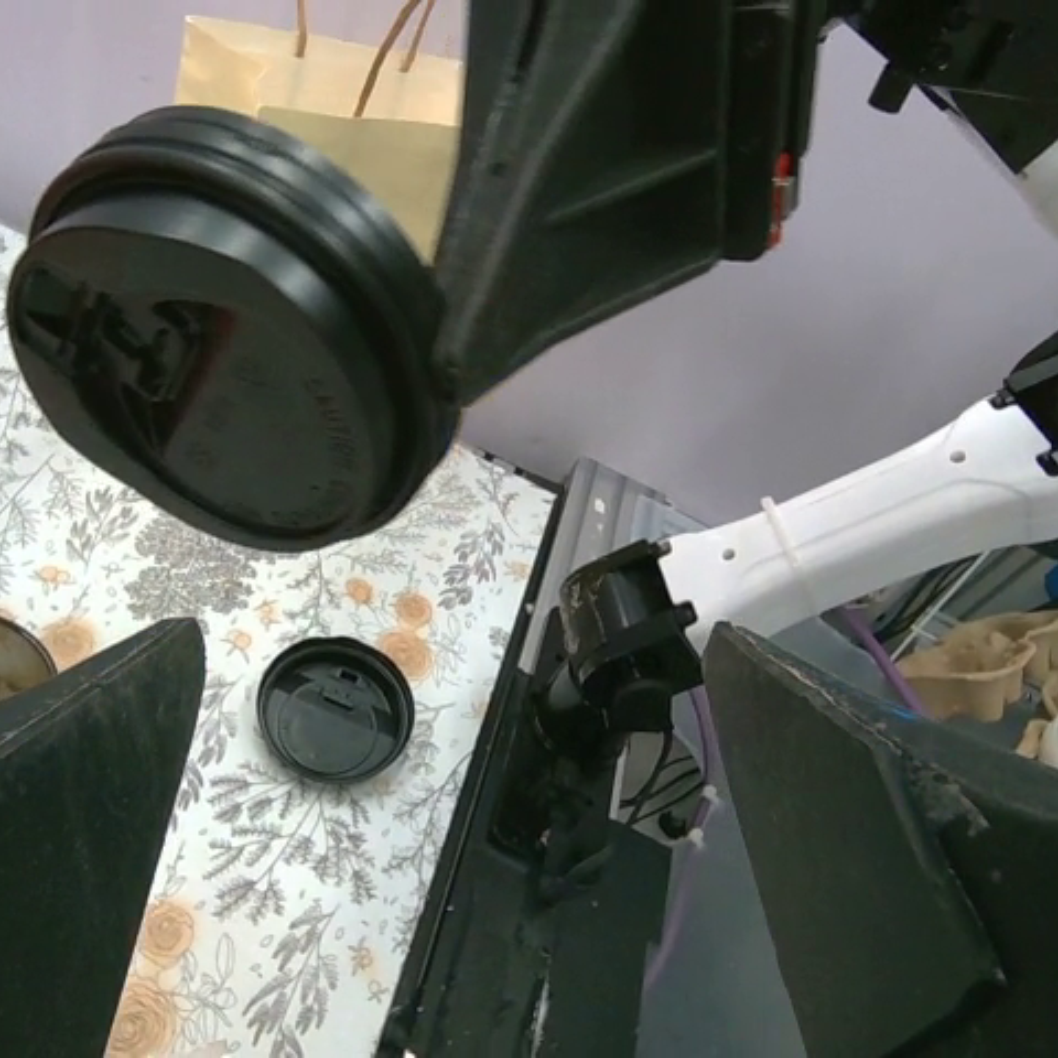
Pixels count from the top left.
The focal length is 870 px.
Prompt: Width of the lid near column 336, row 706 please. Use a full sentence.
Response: The lid near column 336, row 706 has a width of 91 mm.

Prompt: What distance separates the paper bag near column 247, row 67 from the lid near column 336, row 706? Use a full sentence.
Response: The Euclidean distance from the paper bag near column 247, row 67 to the lid near column 336, row 706 measures 359 mm.

